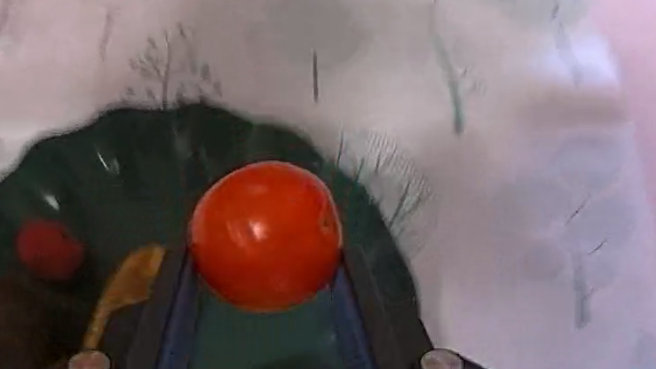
Q: In a horizontally mirrored copy of this shot, the small red fruit at (50, 247) sits on which side of the tomato at (265, 233), left or right?
A: right
Q: If a spotlight crossed the photo starting at the left edge, would it light the small red fruit at (50, 247) after or before lighting the centre?
A: before
Q: Would an on-camera flash light the tomato at (265, 233) less strongly than the small red fruit at (50, 247)?
A: no
